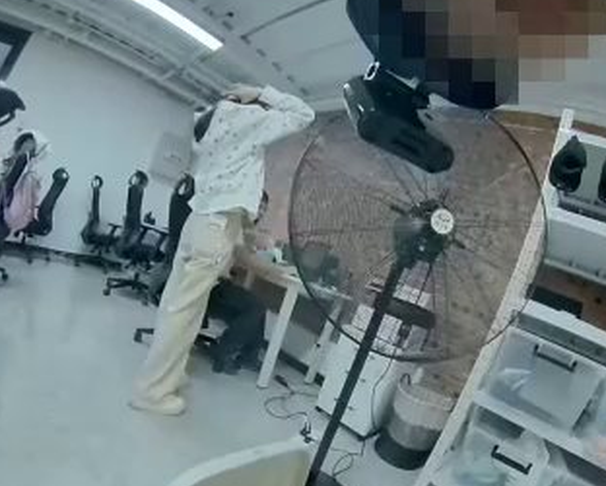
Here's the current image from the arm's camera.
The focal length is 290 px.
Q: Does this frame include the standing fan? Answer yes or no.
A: yes
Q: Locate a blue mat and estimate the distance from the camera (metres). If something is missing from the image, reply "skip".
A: skip
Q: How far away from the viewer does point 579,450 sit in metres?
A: 0.57
